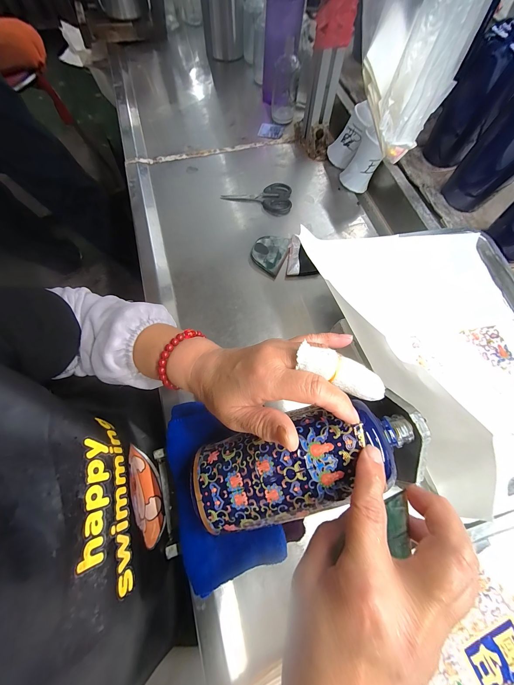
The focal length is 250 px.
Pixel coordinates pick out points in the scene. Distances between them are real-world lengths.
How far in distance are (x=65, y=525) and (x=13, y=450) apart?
6.3cm

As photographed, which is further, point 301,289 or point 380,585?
point 301,289

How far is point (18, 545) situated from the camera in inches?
5.82

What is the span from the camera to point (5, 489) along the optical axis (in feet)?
0.52

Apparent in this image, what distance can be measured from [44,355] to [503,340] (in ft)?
1.79

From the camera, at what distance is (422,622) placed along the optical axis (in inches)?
4.86

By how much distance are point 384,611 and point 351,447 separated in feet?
0.28

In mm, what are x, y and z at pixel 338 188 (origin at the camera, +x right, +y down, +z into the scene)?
(165, -312, 513)

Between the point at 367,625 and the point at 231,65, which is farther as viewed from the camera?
the point at 231,65

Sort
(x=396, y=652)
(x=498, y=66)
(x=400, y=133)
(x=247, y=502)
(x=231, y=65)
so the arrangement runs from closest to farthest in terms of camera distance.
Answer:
(x=396, y=652) < (x=247, y=502) < (x=400, y=133) < (x=498, y=66) < (x=231, y=65)

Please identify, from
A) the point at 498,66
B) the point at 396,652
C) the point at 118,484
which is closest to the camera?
the point at 396,652

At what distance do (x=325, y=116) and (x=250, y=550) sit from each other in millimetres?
719

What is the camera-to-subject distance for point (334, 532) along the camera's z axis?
0.563 ft

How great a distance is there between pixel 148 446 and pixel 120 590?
0.17 meters

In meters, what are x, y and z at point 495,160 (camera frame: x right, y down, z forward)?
(0.361, -0.275, 0.383)

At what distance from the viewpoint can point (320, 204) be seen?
1.621 ft

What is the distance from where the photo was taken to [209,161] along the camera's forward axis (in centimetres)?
53.0

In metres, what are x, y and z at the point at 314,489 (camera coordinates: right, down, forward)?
(0.044, 0.111, 0.191)

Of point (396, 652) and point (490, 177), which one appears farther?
point (490, 177)

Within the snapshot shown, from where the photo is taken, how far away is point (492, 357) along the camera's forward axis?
0.33 m

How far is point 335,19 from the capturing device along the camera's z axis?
1.295 feet

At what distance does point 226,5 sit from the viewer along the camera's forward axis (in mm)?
594

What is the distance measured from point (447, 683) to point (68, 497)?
0.39m
